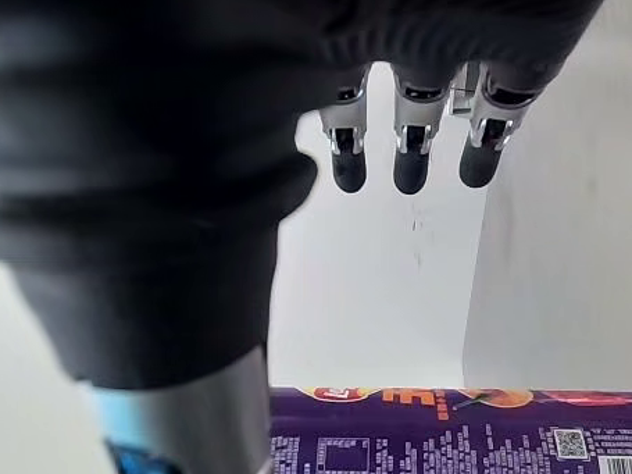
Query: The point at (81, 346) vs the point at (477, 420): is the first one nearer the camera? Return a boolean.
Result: True
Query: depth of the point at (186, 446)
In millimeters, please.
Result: 69
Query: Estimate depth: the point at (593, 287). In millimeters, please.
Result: 275
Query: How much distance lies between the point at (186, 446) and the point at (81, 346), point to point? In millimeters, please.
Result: 23
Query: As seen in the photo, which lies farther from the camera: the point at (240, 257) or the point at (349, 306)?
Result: point at (349, 306)
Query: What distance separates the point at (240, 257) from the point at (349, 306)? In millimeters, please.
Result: 738
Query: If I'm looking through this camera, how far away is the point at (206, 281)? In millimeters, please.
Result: 60
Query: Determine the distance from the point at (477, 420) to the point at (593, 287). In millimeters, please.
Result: 165
